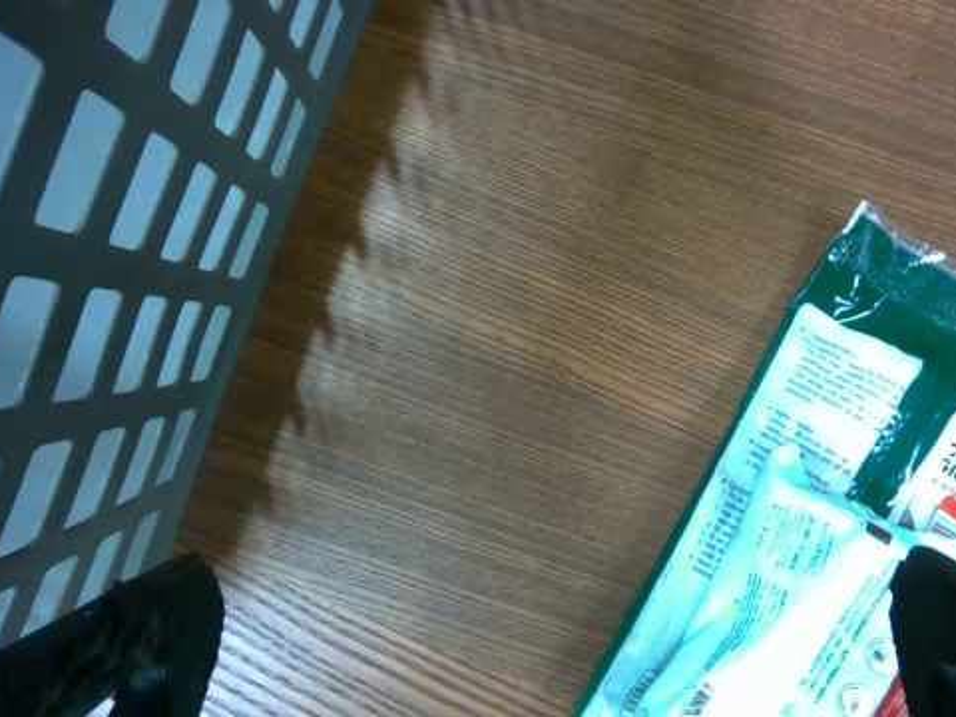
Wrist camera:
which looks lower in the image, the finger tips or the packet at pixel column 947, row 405 The finger tips.
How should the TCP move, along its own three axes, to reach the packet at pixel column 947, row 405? 0.153 m to the right, 0.055 m down, 0.148 m forward.
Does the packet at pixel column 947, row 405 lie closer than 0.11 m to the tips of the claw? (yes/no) No.
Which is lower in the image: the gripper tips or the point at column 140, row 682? The point at column 140, row 682.
